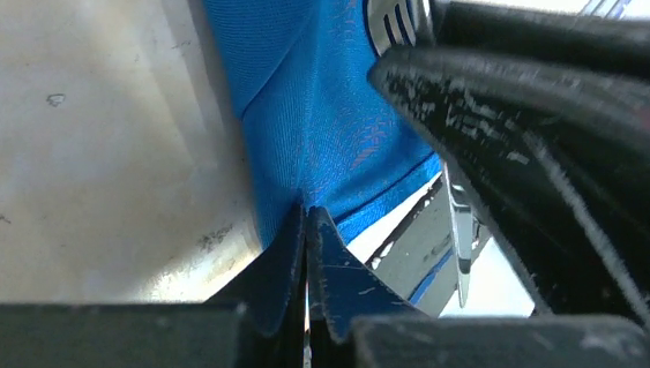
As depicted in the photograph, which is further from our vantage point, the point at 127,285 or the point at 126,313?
the point at 127,285

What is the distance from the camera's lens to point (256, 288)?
8.7 cm

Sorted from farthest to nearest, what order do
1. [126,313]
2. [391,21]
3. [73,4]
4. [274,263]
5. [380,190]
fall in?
[380,190], [391,21], [274,263], [73,4], [126,313]

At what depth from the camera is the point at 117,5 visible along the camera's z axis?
0.086 m

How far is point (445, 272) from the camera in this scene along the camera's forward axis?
0.310m

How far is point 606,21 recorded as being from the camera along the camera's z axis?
0.093 metres

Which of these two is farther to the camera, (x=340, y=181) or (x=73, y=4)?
(x=340, y=181)

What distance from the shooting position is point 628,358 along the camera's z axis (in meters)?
0.033

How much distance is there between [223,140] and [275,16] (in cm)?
3.3

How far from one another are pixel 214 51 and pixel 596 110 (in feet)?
0.248

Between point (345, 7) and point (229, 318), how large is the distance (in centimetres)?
10.8

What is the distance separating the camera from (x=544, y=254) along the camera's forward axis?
11.0cm

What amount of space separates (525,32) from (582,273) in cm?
5.3

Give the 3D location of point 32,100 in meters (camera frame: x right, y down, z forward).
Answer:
(-0.049, -0.014, 0.080)

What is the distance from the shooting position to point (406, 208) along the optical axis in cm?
23.6

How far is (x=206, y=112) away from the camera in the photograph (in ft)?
0.371

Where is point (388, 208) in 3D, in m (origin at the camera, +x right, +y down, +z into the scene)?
(0.023, 0.009, 0.186)

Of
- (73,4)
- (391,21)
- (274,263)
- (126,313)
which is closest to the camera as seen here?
(126,313)

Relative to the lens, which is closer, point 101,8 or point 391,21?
point 101,8

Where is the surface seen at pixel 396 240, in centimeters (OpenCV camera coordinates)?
(3.4, 2.6, 24.0)

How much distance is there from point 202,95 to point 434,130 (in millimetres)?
52

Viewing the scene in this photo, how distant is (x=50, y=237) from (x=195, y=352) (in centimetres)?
7.5

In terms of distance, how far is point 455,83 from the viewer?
99 mm
